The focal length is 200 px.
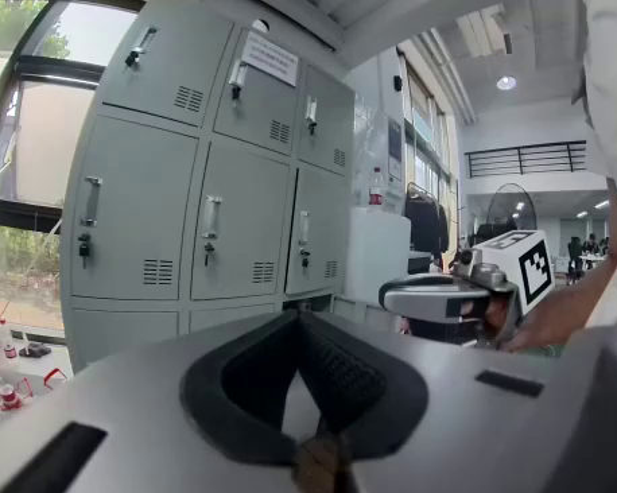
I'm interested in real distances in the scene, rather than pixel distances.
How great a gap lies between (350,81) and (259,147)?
151.1cm

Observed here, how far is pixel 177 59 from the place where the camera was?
33.5cm

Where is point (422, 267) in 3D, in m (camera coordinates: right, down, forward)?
(0.962, 0.195, 1.639)

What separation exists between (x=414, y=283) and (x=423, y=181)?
13.959 ft

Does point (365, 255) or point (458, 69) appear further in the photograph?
point (458, 69)

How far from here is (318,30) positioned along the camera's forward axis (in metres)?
1.029

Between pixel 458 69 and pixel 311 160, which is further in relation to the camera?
pixel 458 69

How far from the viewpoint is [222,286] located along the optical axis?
52.8 cm

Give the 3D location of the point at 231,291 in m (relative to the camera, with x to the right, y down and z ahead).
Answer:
(-0.213, 0.130, 0.545)

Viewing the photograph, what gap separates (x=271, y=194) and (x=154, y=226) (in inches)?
13.16

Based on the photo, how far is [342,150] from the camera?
2.566ft

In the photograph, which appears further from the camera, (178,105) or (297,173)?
(297,173)

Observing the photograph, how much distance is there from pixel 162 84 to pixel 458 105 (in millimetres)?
7218

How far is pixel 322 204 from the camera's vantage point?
723 mm

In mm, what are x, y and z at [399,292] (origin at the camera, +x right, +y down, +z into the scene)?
(85, 45, 186)

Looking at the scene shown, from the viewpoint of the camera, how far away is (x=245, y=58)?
1.488 ft

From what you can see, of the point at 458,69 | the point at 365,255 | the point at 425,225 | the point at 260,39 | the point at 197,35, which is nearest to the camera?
the point at 197,35

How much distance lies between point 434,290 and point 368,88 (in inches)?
84.13

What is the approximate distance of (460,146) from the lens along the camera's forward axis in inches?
193.82

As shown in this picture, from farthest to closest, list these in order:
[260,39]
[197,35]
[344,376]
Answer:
[260,39]
[197,35]
[344,376]

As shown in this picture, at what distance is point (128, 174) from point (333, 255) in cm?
70.0

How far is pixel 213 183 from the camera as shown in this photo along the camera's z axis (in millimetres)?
473

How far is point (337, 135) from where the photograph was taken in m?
0.754
